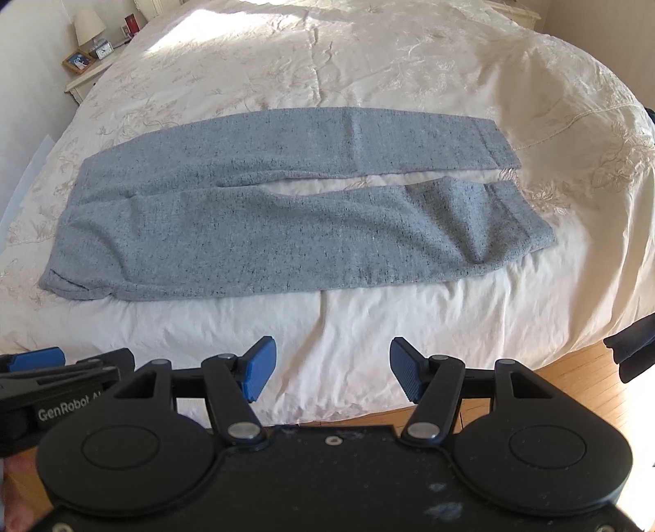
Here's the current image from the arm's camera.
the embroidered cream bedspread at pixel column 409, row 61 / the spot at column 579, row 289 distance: 61.2 cm
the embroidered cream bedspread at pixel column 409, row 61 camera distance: 58.9 cm
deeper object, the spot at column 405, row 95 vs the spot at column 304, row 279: the spot at column 405, row 95
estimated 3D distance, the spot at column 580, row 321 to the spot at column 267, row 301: 44.5 cm
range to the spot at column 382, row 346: 35.2 cm
